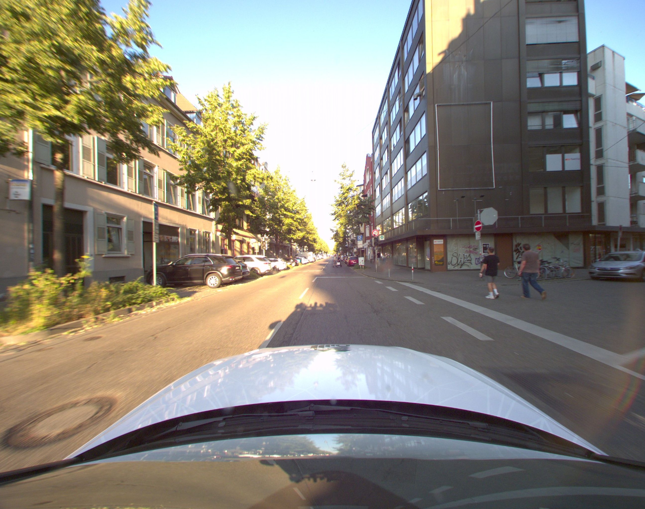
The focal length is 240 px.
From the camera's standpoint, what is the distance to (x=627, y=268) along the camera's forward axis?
11384 millimetres

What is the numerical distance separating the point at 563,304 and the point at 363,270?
18020 mm

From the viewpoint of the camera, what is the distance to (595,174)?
2046 centimetres

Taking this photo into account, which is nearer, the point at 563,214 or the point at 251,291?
the point at 251,291

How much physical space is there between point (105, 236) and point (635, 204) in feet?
143

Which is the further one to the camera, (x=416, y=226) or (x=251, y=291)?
(x=416, y=226)

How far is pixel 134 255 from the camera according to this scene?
49.7ft

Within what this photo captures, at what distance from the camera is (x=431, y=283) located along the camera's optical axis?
13.0 m

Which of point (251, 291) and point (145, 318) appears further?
point (251, 291)

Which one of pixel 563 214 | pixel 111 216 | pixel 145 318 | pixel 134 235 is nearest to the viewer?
pixel 145 318

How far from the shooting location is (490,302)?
7.32 metres

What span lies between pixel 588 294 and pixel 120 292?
612 inches

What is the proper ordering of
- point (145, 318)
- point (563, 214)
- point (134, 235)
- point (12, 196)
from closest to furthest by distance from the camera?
point (145, 318) → point (12, 196) → point (134, 235) → point (563, 214)

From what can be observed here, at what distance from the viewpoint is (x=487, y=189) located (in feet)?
58.5

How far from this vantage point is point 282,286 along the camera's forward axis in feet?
39.9

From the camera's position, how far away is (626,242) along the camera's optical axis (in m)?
21.1

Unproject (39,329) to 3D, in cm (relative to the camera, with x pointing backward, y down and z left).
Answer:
(-493, 154, 588)

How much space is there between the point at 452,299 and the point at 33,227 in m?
16.5

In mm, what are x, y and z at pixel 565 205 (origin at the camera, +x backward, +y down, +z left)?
(-17711, -3440, -17473)

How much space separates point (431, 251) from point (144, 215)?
20197mm

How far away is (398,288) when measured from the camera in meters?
10.9

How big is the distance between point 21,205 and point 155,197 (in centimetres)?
765

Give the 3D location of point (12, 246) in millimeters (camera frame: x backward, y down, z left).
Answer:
(-9423, -239, 12275)
